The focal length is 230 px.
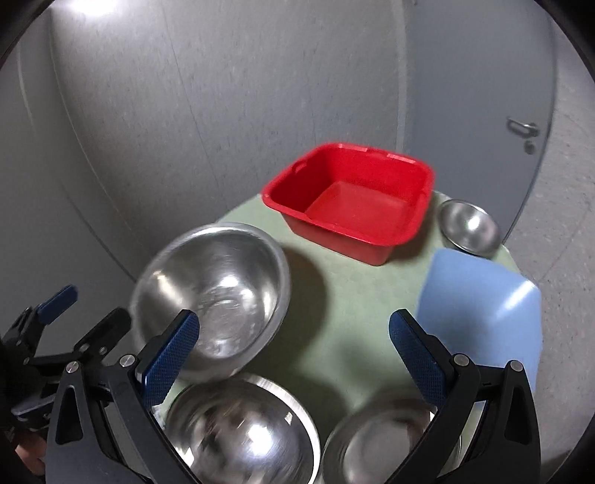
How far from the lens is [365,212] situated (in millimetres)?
394

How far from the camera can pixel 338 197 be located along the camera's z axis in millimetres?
434

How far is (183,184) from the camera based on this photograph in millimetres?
1231

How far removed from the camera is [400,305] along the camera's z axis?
273 mm

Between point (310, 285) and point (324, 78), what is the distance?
116.3cm

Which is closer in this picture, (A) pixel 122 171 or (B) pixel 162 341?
(B) pixel 162 341

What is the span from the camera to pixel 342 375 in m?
0.229

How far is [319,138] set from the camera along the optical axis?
49.15 inches

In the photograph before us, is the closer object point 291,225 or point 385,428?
point 385,428

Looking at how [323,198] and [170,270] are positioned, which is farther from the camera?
[323,198]

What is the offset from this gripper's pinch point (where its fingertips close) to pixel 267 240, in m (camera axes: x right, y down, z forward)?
(-0.033, -0.041, 0.138)

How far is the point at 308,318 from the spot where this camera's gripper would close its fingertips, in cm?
16.9

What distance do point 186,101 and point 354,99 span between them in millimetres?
914

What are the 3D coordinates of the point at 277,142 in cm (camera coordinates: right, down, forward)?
(-9.6, -56.8, 120.8)

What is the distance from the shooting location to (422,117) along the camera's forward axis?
1.083 meters

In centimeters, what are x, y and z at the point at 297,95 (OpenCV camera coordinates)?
(1.2, -78.1, 104.3)

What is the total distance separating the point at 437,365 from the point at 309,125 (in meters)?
1.322

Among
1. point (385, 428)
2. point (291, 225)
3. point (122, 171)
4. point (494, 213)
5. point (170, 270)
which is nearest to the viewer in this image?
point (385, 428)

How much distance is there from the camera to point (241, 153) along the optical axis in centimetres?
120.1

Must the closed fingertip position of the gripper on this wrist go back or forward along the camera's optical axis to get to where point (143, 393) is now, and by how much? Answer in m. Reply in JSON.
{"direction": "back", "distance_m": 0.076}

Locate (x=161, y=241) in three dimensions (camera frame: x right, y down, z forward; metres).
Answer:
(-0.936, -0.024, 1.453)

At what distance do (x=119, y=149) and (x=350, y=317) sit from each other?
1386 mm

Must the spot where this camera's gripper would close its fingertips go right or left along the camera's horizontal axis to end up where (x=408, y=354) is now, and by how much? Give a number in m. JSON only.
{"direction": "right", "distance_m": 0.049}

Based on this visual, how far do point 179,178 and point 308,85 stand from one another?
0.890 meters

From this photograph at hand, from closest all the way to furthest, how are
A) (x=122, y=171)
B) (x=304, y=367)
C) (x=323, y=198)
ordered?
(x=304, y=367) < (x=323, y=198) < (x=122, y=171)

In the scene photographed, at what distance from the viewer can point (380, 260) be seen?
296 mm

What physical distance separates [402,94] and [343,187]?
117.9cm
